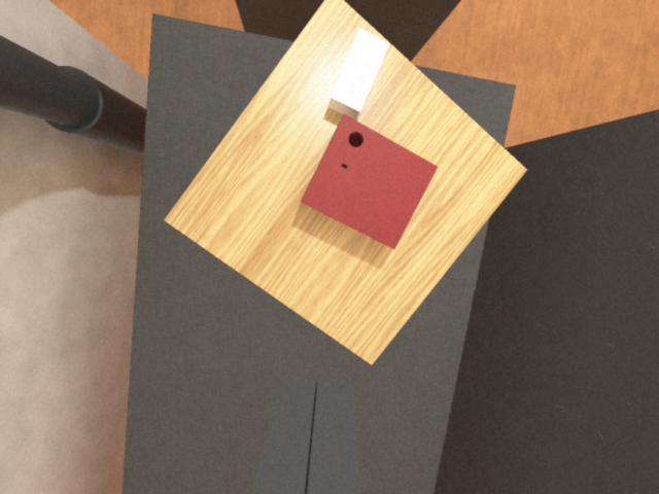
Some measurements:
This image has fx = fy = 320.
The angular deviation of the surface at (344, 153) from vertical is 90 deg.
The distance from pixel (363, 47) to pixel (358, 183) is 19 cm.
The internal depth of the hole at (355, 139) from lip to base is 3 cm.
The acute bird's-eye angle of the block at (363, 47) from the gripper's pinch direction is 65 deg.
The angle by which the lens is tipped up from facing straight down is 10 deg.
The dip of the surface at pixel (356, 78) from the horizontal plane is 0 deg.
